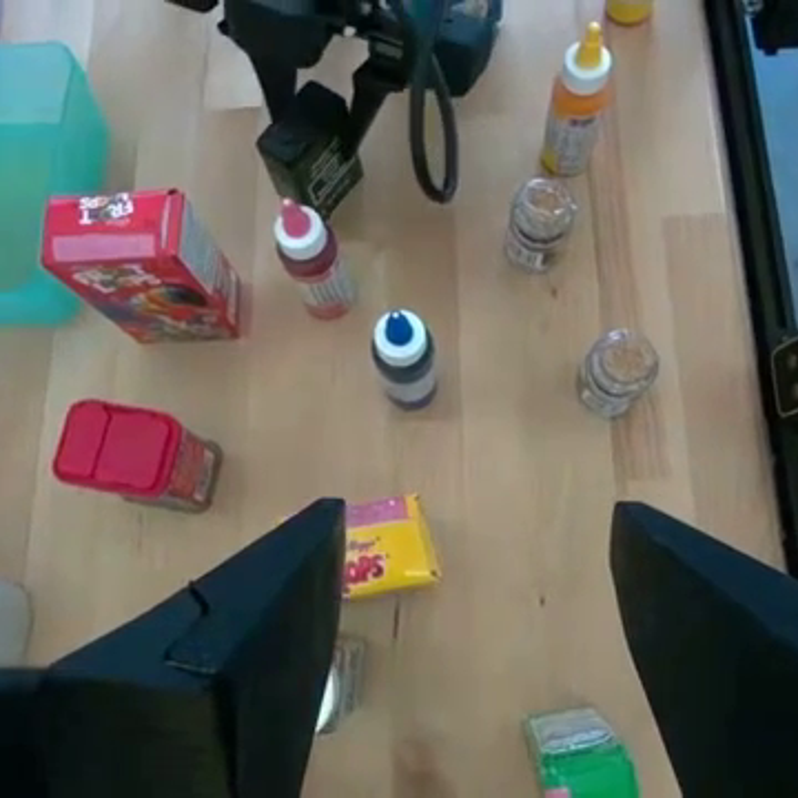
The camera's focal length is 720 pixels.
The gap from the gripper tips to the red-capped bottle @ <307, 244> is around 0.32 metres.
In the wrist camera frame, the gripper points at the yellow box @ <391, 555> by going down.
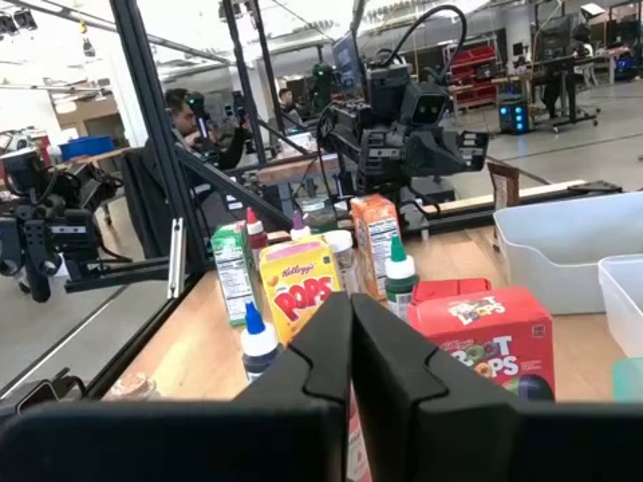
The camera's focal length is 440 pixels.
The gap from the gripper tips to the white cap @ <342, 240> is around 0.38 metres.
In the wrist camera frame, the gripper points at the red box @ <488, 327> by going down.
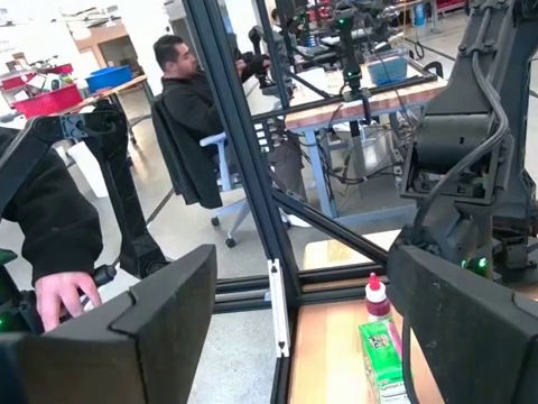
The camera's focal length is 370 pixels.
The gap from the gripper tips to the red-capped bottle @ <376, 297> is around 0.43 metres.
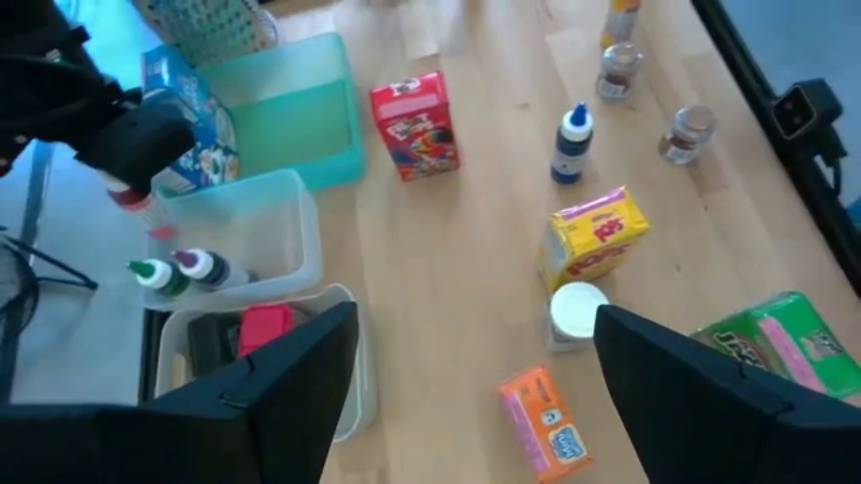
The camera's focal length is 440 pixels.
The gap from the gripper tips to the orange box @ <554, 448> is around 0.23 metres.
